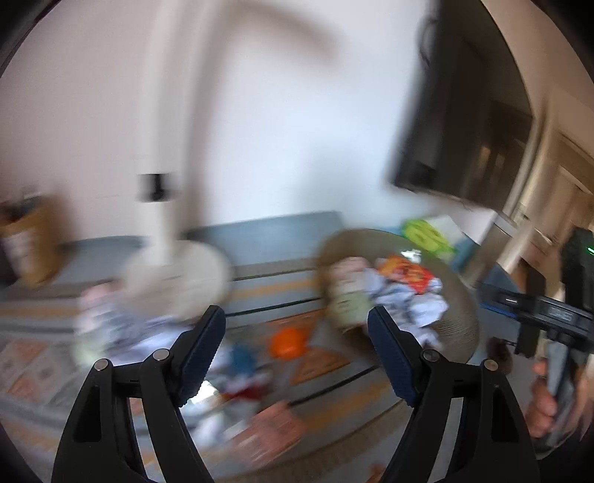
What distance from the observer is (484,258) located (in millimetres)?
404

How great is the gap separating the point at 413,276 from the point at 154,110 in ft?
1.303

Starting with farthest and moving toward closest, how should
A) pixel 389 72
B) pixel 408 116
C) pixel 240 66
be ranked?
pixel 408 116 > pixel 389 72 > pixel 240 66

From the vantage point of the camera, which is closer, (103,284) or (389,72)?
(103,284)

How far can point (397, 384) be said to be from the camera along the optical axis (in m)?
0.068

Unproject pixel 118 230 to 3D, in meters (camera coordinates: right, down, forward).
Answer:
(-0.300, -0.029, 0.302)

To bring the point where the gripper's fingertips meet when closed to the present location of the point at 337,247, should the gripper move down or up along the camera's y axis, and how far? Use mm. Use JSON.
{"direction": "up", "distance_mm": 35}

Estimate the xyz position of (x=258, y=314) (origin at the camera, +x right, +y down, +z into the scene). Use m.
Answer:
(-0.046, 0.086, 0.283)

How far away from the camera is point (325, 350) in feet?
0.849

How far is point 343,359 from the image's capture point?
0.251 m

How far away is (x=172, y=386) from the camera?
0.188 feet

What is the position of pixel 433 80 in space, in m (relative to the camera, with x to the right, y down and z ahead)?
(0.228, -0.275, 0.246)

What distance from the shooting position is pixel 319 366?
0.238m

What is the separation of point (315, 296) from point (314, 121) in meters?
0.279

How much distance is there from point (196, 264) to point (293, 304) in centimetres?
14.9

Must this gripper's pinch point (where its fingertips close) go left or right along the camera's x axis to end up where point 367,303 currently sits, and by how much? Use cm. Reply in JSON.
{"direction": "right", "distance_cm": 8.5}

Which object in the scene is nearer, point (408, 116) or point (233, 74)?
point (233, 74)

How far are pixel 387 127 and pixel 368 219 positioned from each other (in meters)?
0.226

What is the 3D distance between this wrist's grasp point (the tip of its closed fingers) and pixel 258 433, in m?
0.132

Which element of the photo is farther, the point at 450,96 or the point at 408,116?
the point at 408,116

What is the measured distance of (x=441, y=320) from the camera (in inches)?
11.28

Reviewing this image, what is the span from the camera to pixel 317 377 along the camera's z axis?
227 mm

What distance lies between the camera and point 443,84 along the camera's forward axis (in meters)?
0.254

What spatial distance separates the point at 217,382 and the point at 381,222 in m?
0.522

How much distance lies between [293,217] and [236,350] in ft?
0.954

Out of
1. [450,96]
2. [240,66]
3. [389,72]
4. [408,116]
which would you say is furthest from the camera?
[408,116]

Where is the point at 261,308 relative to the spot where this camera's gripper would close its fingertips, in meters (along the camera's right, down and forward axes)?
(-0.043, 0.045, 0.162)
